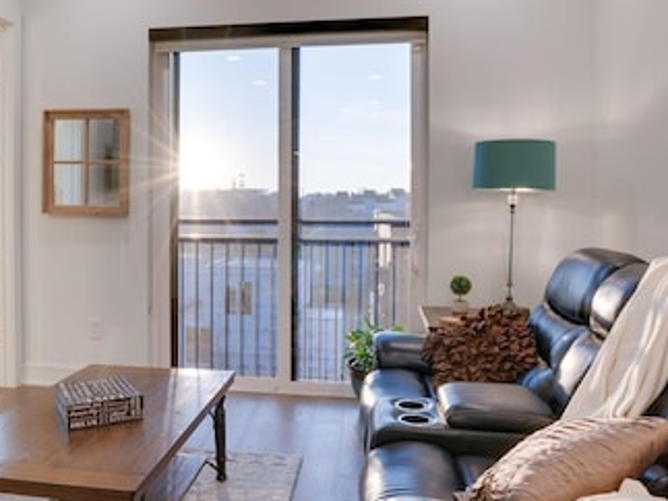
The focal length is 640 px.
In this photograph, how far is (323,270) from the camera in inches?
167

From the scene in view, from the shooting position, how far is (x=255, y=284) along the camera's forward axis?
426 cm

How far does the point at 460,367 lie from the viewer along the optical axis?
2.73 metres

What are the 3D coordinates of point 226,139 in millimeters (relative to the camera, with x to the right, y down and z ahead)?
(-725, -738, 4152)

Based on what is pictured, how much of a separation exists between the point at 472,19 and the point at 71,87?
2575 mm

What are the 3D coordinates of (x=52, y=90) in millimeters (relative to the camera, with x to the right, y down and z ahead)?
(-1883, -1071, 4013)

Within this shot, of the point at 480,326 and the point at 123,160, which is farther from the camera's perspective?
the point at 123,160

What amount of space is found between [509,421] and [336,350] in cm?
229

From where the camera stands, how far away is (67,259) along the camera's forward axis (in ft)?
13.5

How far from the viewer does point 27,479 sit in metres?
1.72

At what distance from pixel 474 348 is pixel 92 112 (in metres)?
2.81

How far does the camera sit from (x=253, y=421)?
3.68 meters

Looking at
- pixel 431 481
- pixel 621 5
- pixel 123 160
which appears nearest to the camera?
pixel 431 481

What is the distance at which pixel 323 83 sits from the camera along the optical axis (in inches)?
161

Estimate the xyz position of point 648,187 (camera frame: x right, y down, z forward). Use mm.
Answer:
(1428, -302, 3156)

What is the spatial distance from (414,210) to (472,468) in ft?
7.65

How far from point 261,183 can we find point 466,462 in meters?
2.53

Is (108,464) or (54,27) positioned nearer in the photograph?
(108,464)

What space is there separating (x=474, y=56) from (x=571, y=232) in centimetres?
117

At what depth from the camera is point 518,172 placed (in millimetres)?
3392

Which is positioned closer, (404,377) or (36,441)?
(36,441)

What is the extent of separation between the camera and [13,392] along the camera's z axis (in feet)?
13.0

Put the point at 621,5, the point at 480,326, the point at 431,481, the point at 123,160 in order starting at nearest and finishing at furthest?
the point at 431,481
the point at 480,326
the point at 621,5
the point at 123,160
